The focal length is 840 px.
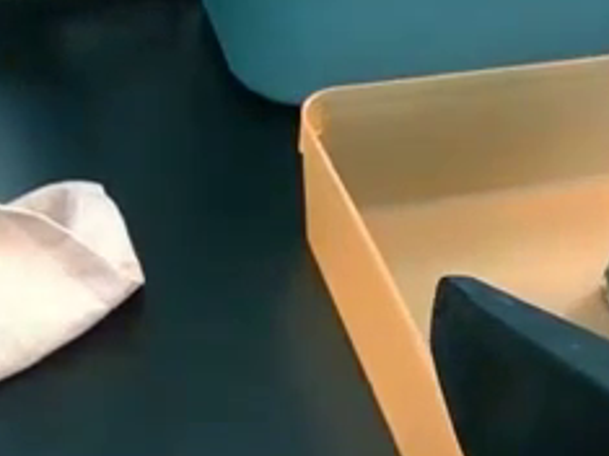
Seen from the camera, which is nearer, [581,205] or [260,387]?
[260,387]

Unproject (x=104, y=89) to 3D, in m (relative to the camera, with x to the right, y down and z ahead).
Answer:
(-0.113, -0.078, 0.462)

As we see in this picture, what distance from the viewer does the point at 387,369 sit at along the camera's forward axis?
307 mm

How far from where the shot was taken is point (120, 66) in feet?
1.576

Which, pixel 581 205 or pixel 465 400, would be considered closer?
pixel 465 400

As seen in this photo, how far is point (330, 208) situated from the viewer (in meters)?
0.332

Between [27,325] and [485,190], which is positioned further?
[485,190]

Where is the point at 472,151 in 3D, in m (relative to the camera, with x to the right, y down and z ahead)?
(0.073, -0.035, 0.402)

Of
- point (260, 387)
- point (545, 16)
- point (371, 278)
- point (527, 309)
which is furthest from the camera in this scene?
point (545, 16)

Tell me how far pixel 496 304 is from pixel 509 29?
366 mm

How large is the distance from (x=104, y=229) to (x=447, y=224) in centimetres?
15.7

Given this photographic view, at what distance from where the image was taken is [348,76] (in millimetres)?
435

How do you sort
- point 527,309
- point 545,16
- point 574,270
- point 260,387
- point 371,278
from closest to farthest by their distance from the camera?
point 527,309, point 371,278, point 260,387, point 574,270, point 545,16

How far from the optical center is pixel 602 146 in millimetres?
427

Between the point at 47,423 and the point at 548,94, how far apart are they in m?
0.254

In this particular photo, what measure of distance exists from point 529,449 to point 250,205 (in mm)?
316

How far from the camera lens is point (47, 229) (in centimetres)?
30.6

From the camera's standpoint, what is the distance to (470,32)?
43.5 centimetres

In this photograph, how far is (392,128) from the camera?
1.234 feet

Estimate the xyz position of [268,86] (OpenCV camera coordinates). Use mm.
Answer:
(-21, -75, 446)

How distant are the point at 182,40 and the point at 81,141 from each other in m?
0.114

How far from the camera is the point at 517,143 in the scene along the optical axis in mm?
407

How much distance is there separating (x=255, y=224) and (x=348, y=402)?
3.97 inches
